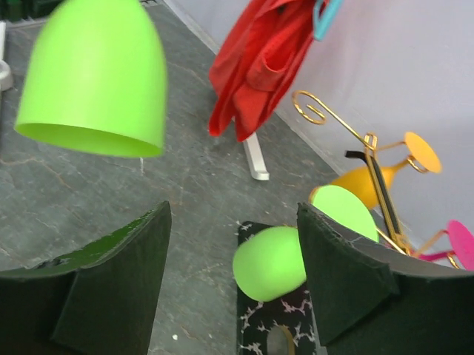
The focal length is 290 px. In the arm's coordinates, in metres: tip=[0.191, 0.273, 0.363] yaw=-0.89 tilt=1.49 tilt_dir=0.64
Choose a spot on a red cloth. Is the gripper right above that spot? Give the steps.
Red cloth: at (259, 59)
Going straight down, the gripper lands at: (139, 314)
Offset right in the picture ≈ 0.071 m
Offset up in the picture ≈ 0.282 m
Picture right, in the arm's axes = (cos(yaw), sin(yaw)) = (cos(-0.89), sin(-0.89)) = (0.629, -0.777)
Picture up, in the arm's axes = (-sin(yaw), cos(yaw)) = (0.777, 0.629)
Move = offset right × picture right + offset up × picture up = 0.071 × (0.629, -0.777) + 0.282 × (0.777, 0.629) = (0.264, 0.122) m
New position = tip + move = (0.191, 0.273) + (0.264, 0.122) = (0.455, 0.395) m
Length of the move = √(0.264² + 0.122²) = 0.291 m
Lined up (within 0.02 m)? 0.291 ≥ 0.02, so no
